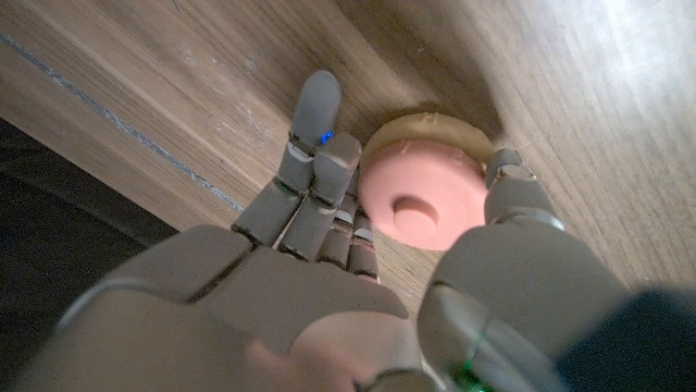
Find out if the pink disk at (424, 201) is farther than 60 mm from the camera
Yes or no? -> Yes
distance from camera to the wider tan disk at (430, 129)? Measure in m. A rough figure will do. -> 0.12
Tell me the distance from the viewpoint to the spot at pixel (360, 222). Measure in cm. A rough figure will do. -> 15
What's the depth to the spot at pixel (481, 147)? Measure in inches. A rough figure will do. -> 5
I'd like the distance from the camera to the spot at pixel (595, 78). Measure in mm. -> 105
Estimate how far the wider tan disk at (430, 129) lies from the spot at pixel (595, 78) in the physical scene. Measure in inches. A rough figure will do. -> 3
